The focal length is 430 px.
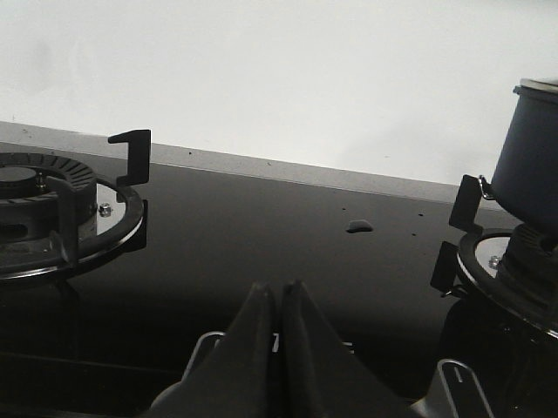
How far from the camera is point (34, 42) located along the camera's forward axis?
511mm

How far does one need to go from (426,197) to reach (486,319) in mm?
238

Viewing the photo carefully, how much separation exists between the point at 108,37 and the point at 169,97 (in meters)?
0.095

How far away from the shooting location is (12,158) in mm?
345

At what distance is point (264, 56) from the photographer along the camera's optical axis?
52.1cm

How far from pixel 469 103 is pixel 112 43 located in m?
0.441

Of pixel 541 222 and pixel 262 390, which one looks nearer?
pixel 262 390

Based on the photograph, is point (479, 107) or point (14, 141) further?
point (479, 107)

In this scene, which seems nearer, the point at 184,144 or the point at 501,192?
the point at 501,192

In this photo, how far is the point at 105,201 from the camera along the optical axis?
0.356 m

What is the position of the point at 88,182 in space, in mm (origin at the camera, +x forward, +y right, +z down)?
(320, -141, -7)

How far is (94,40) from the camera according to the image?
51.1cm

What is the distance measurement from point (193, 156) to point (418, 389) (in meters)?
0.390

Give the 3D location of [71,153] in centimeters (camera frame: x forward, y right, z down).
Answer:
(47.7, -22.8, -4.2)

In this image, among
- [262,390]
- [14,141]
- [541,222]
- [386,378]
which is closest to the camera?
[262,390]

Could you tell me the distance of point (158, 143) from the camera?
0.557 m

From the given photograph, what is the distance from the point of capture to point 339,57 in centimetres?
52.2

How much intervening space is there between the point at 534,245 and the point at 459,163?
0.254 metres

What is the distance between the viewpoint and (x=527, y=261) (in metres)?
0.319

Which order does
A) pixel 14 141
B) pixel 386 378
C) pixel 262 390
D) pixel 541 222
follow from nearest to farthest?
pixel 262 390 → pixel 386 378 → pixel 541 222 → pixel 14 141

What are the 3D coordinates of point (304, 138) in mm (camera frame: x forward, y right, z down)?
(557, 33, -69)

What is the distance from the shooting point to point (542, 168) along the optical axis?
280mm

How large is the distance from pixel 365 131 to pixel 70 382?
1.454 ft
